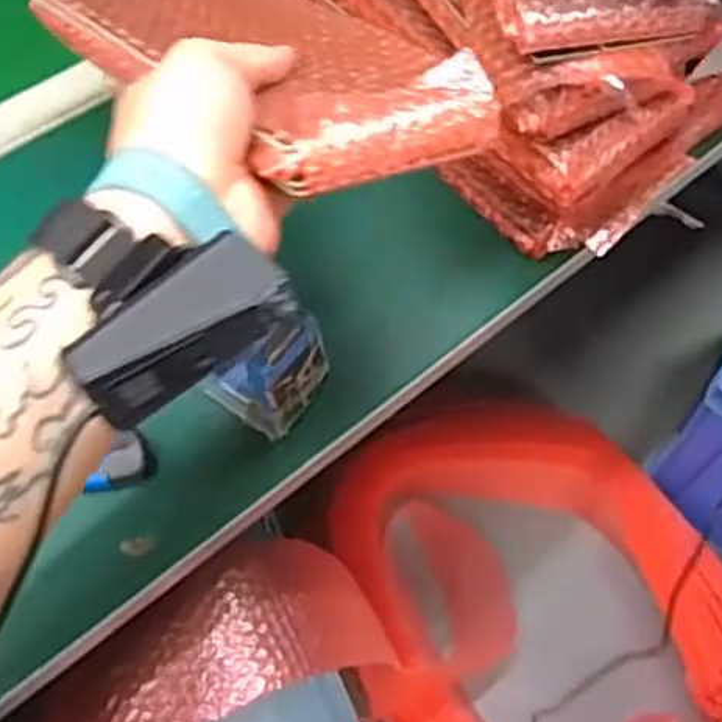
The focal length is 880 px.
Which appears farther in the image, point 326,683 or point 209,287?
point 326,683

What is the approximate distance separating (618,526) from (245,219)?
976 mm

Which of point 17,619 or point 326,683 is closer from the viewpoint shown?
point 17,619

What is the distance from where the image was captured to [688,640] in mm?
1052

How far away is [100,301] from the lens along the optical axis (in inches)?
11.39

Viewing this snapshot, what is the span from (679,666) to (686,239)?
2.229 ft

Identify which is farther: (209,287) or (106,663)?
(106,663)

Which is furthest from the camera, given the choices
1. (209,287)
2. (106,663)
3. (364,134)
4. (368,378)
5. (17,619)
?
(106,663)

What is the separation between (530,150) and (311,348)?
17.0 centimetres

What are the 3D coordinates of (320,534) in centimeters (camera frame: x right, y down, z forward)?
(-4.8, 21.8, 111.1)

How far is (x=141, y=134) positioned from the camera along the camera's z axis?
1.058ft

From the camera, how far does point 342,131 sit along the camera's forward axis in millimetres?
341

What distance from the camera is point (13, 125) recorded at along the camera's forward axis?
0.616 meters

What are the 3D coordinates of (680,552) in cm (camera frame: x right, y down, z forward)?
(41.4, 24.7, 110.9)

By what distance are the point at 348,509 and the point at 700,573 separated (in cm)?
44.3

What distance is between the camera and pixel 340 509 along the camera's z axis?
1127mm

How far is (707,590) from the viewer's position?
105.1 cm

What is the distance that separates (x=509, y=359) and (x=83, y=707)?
0.996 metres

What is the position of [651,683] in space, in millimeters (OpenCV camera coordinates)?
(349, 387, 1034)

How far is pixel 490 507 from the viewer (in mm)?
1237

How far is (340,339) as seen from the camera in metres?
0.532

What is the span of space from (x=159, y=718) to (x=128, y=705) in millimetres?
28

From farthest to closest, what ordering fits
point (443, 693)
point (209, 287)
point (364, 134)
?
point (443, 693)
point (364, 134)
point (209, 287)
